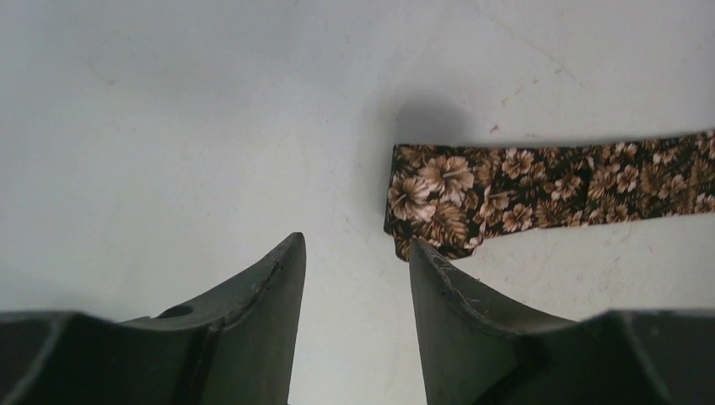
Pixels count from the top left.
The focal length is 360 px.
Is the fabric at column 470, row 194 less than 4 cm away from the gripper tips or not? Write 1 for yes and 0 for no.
0

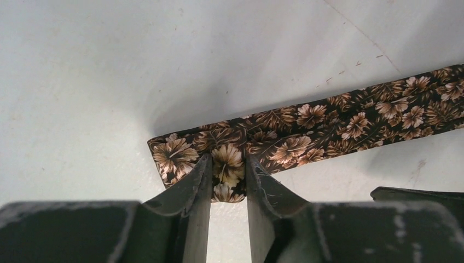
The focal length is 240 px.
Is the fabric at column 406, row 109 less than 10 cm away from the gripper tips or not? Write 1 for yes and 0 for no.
0

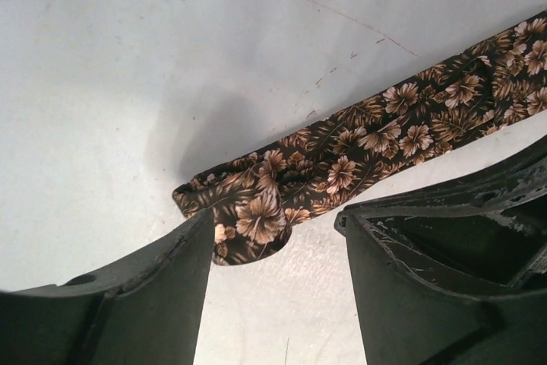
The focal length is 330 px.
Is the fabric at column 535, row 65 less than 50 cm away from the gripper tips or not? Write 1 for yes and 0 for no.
1

